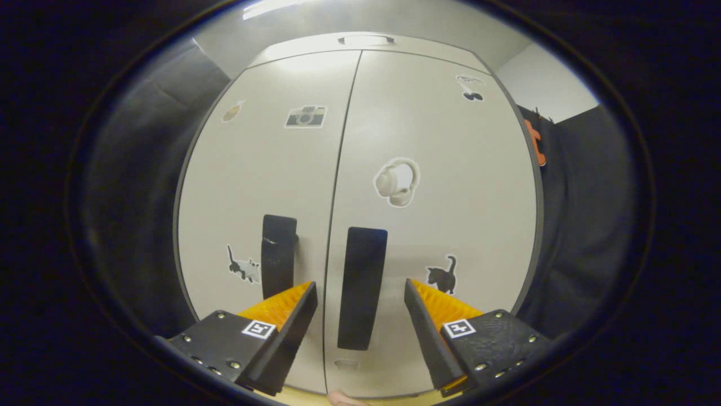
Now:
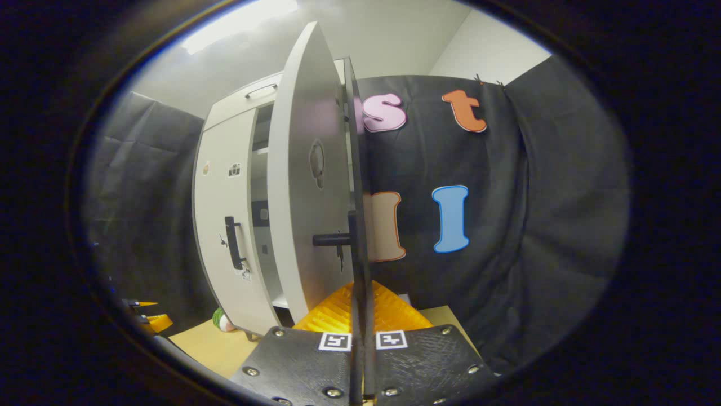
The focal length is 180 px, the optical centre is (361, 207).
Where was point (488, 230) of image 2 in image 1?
hidden
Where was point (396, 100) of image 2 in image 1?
hidden
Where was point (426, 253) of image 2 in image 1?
hidden
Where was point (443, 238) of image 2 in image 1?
hidden
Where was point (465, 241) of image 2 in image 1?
hidden
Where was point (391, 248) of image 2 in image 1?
hidden
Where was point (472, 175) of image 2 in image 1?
hidden
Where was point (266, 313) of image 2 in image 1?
hidden
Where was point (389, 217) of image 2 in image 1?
hidden
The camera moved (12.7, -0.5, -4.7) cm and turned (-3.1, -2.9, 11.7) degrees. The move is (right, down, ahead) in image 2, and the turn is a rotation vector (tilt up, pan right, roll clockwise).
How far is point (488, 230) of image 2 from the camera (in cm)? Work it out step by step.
In image 1: hidden, so can't triangulate
Depth by eye: about 56.7 cm
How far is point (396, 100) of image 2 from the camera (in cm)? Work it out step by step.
In image 1: hidden, so can't triangulate
Depth by eye: about 60.6 cm
